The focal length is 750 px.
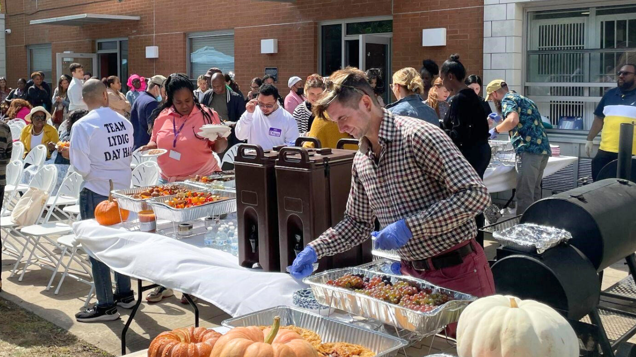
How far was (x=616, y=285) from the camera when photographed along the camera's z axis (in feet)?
19.2

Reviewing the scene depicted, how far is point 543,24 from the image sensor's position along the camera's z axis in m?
11.3

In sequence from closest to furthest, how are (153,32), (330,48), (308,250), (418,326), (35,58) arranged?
1. (418,326)
2. (308,250)
3. (330,48)
4. (153,32)
5. (35,58)

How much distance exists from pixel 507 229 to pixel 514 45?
26.0 ft

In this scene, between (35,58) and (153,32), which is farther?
(35,58)

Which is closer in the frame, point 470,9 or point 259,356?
point 259,356

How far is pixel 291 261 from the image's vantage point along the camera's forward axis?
372 centimetres

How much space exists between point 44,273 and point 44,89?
10.8 metres

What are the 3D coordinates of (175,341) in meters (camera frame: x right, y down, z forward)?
(-0.51, 0.59, 2.67)

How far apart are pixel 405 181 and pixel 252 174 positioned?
893mm

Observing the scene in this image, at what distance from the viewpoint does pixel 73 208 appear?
293 inches

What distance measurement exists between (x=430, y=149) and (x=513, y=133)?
541 cm

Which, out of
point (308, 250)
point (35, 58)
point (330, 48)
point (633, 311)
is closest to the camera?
point (308, 250)

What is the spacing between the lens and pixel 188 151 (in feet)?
19.8

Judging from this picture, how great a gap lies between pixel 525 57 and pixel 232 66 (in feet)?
21.6

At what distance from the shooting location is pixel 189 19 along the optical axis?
16.4m

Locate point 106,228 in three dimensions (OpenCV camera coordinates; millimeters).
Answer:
(-1325, 314, 4596)

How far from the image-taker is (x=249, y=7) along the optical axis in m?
15.0

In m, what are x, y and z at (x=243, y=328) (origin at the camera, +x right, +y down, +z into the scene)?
(-0.25, 0.50, 2.48)

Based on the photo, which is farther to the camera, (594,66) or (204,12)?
(204,12)

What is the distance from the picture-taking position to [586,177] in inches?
414

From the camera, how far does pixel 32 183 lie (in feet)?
25.5

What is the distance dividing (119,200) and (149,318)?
1.49 m
